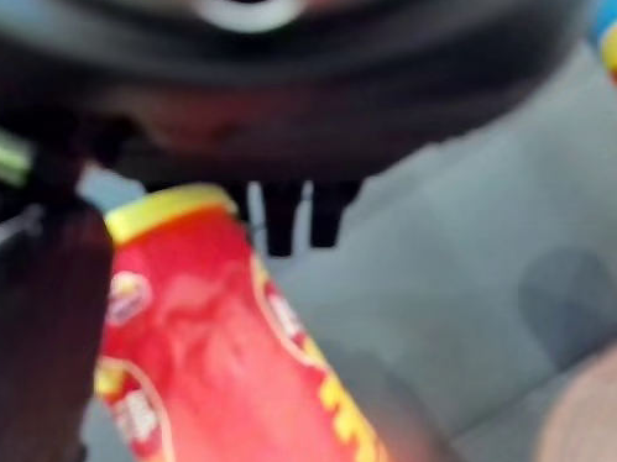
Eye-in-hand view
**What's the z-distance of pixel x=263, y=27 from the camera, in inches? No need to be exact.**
Depth: 2 in.

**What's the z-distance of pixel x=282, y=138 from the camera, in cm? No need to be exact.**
Its depth is about 6 cm.

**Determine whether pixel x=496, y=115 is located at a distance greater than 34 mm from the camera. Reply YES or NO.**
YES

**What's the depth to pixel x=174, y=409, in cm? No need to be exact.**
Looks like 11 cm.

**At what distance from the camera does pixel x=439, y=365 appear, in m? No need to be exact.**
Depth: 0.29 m.

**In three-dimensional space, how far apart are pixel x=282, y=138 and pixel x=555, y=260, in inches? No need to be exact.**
Close to 12 in.

